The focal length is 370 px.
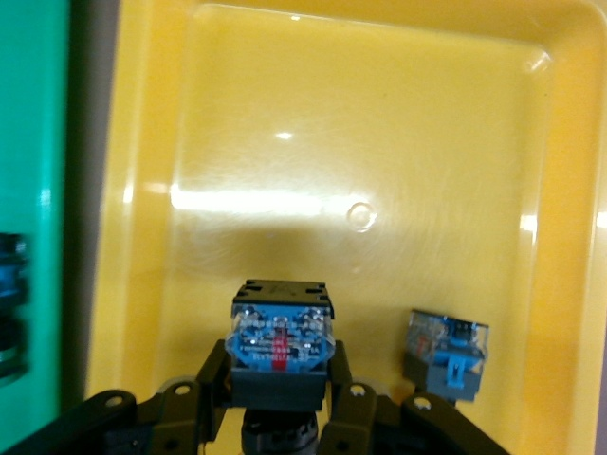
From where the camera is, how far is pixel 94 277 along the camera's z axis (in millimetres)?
201

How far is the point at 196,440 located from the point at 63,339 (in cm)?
14.8

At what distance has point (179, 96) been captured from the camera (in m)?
0.204

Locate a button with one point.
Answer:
(282, 333)

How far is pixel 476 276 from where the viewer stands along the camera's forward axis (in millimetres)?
218

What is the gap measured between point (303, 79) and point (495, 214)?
13.9 cm

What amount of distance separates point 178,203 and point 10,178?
0.092m

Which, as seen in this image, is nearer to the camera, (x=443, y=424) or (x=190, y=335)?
(x=443, y=424)

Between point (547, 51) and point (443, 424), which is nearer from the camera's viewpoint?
point (443, 424)

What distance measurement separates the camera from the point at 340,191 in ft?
0.695

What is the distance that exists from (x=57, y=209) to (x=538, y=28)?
0.919 ft

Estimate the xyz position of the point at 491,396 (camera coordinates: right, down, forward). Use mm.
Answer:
(112, 102, 220)

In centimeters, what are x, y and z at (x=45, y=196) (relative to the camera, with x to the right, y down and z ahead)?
(-12.9, -1.6, 18.0)

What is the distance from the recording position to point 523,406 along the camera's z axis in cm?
21.9

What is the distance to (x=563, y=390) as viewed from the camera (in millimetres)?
203

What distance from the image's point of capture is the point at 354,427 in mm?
93

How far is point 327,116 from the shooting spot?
21.1 cm
